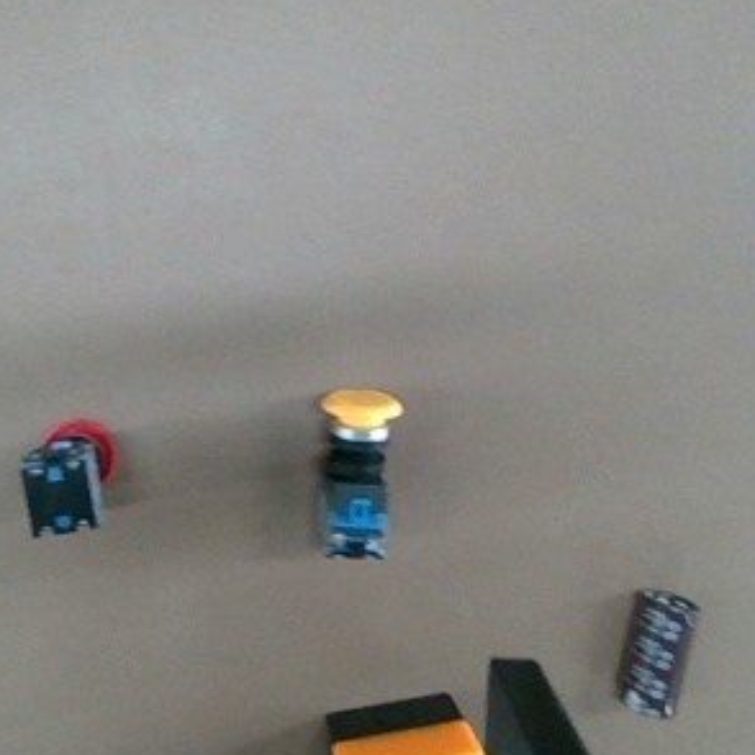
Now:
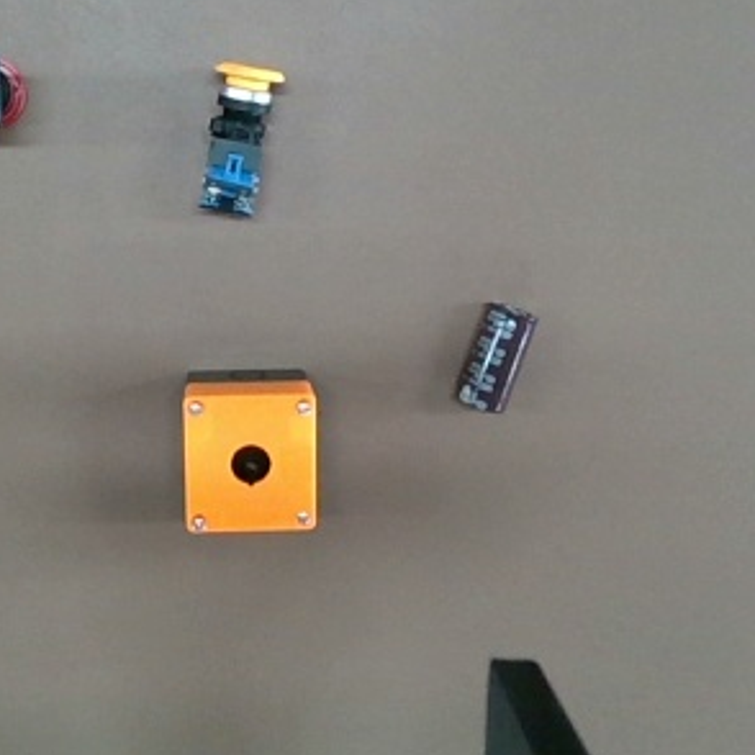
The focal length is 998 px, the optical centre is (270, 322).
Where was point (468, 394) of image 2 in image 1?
[636, 700]
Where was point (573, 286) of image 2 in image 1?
[728, 560]
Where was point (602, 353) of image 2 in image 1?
out of view
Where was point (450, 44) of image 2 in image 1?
[565, 332]
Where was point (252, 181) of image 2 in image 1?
[380, 520]
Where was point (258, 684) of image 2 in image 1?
out of view
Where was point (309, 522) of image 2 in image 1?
out of view
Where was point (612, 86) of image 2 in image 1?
[741, 347]
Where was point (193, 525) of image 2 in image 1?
out of view
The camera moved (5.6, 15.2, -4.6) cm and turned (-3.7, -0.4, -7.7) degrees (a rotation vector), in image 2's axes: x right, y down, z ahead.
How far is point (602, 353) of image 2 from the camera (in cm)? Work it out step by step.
Match in image 1: out of view, so can't triangulate
Depth ≈ 60.8 cm
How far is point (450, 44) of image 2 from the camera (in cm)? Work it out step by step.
Match in image 1: (565, 332)
Lens distortion: small
Without the rotation = (565, 332) rotated by (3.7, 0.4, 7.7) degrees = (573, 308)
Parallax in y = 308 - 44 = 264 px
Pixels from centre = 308 - 322 = -14 px
Depth = (focal length * move down - pixels from centre * move ahead) / parallax = (998 * 15.2 - (-14) * (-4.6)) / 264 = (15169.6 - 64.4) / 264 = 15105.2 / 264 = 57.2 cm
